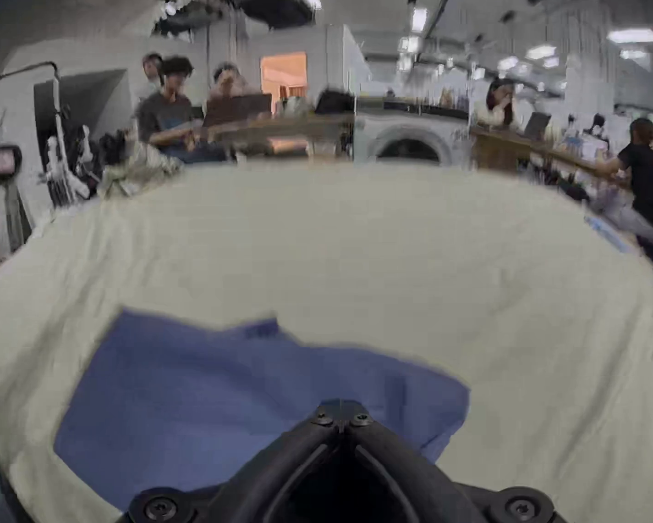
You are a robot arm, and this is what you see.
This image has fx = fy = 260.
What's the depth of the spot at <430, 320> in this frame (inches)?
Answer: The distance between the lens and the spot at <430, 320> is 8.4 inches.
whats closer to the camera the spot at <260, 154> or the spot at <514, 365>
Answer: Depth-wise, of the spot at <260, 154> and the spot at <514, 365>, the nearer is the spot at <514, 365>.
I'd like to know the distance between the spot at <559, 293> and the spot at <436, 230>. (in inches)
Answer: A string stretched from the spot at <559, 293> to the spot at <436, 230> would measure 7.8 inches.
Along the camera's depth axis, how much farther is the spot at <507, 140> than the spot at <436, 230> (inches)?
Answer: The depth offset of the spot at <507, 140> relative to the spot at <436, 230> is 25.6 inches.
i need the depth for the spot at <209, 245>
(in inches)
Answer: Relative to the camera, the spot at <209, 245> sits at a depth of 13.6 inches.
At what distance from the camera does the spot at <559, 293> appear (inches)?
Answer: Looking through the camera, the spot at <559, 293> is about 9.2 inches away.
